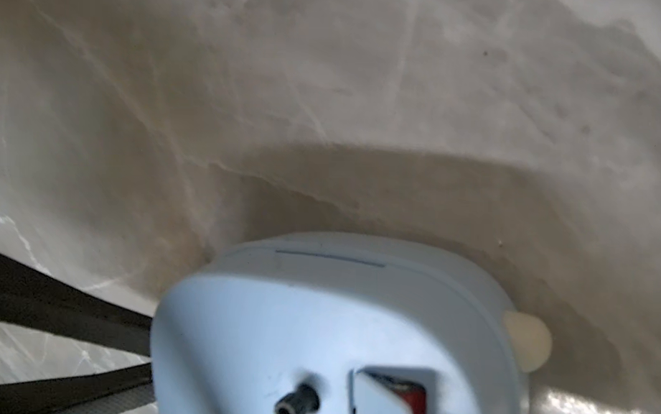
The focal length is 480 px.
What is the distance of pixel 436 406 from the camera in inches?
3.43

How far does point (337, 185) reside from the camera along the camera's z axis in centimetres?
13.6

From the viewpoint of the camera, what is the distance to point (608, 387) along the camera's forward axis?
4.05 inches

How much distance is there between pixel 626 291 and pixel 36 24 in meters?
0.197

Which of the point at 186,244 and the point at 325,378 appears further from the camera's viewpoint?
the point at 186,244

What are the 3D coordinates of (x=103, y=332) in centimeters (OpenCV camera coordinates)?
(-6.0, 3.3, 14.2)

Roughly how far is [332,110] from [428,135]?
0.028 metres

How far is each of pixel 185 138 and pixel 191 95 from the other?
0.012 meters

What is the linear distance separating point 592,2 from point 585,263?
5.1 cm

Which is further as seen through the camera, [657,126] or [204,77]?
[204,77]

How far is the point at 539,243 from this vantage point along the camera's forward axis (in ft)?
0.355

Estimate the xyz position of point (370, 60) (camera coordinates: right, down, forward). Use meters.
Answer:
(0.011, -0.033, 0.126)

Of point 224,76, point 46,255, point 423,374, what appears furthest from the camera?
point 46,255

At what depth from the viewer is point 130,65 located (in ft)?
0.558

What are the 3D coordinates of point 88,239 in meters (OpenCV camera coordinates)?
(-0.086, 0.013, 0.198)

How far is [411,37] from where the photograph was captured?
119mm

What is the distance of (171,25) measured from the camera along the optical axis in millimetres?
159

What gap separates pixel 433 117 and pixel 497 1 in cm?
2.7

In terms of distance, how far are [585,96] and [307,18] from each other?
0.071 meters

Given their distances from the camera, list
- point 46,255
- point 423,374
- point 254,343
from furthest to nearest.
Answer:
point 46,255
point 254,343
point 423,374

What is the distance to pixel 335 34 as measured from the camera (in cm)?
13.0

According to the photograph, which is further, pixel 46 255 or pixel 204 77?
pixel 46 255

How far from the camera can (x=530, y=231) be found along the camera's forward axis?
0.109m
